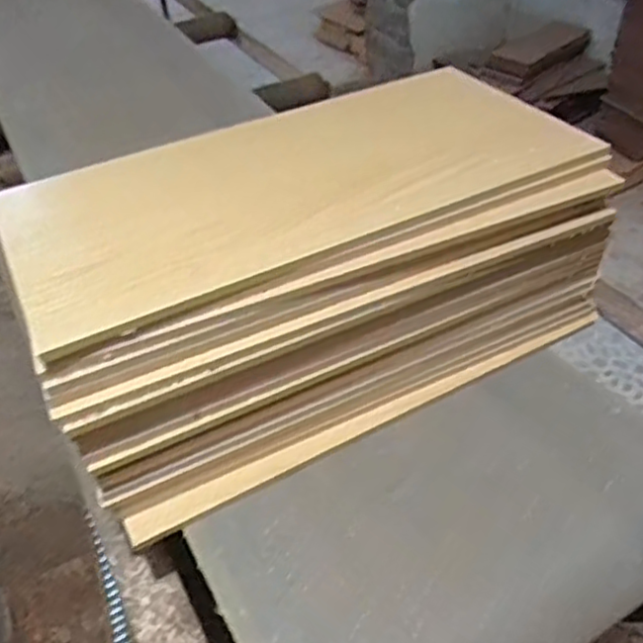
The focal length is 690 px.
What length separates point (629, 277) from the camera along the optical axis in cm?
195.4

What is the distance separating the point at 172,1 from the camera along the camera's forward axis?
2008 millimetres

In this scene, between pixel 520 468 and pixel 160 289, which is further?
pixel 520 468

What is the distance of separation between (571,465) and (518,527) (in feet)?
0.25

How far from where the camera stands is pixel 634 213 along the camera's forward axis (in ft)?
7.07

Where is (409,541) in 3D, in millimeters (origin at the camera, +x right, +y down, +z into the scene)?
(68, 171, 533)

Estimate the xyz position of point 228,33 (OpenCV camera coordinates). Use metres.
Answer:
(-0.210, -0.650, 1.551)

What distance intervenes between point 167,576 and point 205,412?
0.571 feet

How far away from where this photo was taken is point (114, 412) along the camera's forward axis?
485 millimetres

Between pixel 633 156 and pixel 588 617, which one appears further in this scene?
pixel 633 156

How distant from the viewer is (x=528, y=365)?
64.0cm

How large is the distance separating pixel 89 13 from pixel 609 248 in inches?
62.20

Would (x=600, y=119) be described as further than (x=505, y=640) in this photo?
Yes

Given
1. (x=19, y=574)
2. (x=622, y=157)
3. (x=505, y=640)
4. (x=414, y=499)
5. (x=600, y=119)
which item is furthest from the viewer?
(x=622, y=157)

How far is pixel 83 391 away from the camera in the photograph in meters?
0.47

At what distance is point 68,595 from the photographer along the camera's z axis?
1.25m

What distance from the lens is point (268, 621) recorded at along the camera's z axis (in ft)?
1.61

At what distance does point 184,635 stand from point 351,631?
0.553 feet

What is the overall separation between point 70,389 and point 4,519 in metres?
1.08

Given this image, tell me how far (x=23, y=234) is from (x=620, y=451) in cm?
51.7

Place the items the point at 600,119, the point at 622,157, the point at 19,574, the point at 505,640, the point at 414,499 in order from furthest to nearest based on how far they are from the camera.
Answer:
the point at 622,157
the point at 600,119
the point at 19,574
the point at 414,499
the point at 505,640

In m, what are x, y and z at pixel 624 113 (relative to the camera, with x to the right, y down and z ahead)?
(0.965, -0.663, 2.156)

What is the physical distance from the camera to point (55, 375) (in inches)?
18.27
